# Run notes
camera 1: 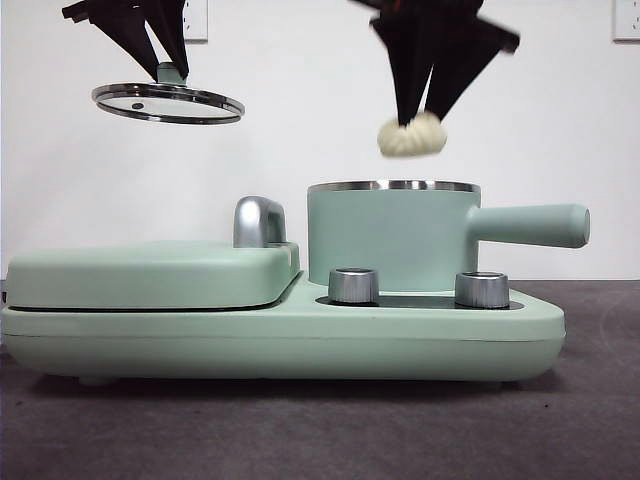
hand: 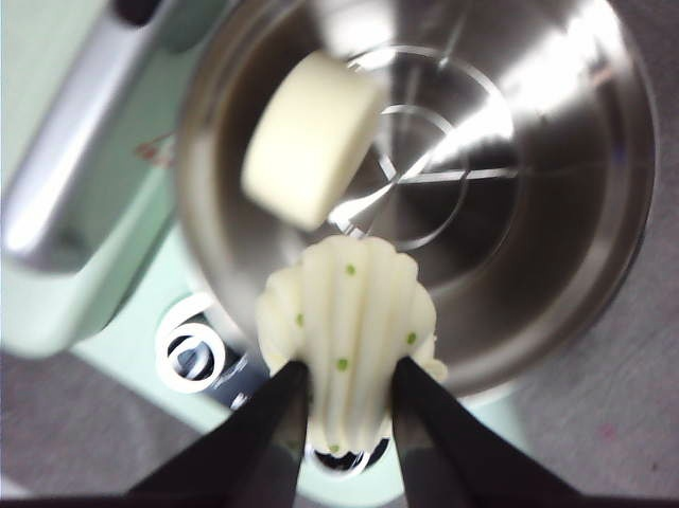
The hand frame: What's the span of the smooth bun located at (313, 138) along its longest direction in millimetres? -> 60
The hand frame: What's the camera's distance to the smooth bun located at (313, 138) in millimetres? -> 165
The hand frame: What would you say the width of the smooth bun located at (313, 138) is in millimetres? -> 42
